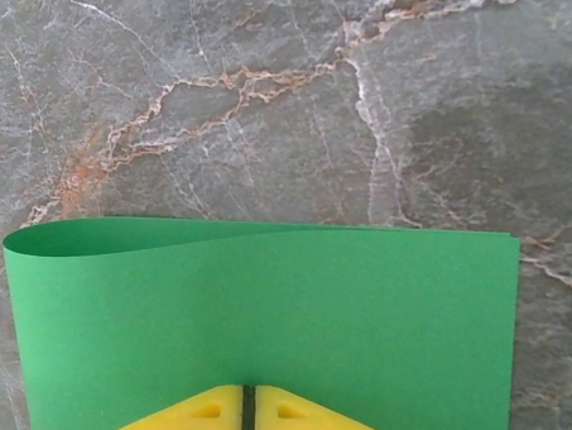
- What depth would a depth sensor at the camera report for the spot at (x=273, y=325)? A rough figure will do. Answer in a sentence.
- Looking through the camera, the spot at (x=273, y=325) is about 87 millimeters away.
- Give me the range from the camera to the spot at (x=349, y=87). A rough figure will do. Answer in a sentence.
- Judging by eye, the spot at (x=349, y=87) is 81 millimeters from the camera.
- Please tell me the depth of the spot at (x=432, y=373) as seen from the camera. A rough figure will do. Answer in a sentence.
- The camera is separated from the spot at (x=432, y=373) by 80 millimeters.
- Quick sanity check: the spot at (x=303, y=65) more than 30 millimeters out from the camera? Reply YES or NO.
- YES
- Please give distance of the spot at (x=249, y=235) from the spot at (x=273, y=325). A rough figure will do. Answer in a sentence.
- The spot at (x=273, y=325) lies at a distance from the spot at (x=249, y=235) of about 17 millimeters.
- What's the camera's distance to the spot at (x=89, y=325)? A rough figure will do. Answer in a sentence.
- Relative to the camera, the spot at (x=89, y=325) sits at a depth of 100 millimeters.
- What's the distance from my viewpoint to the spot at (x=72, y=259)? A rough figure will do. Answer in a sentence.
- The distance between the camera and the spot at (x=72, y=259) comes out to 99 millimeters.
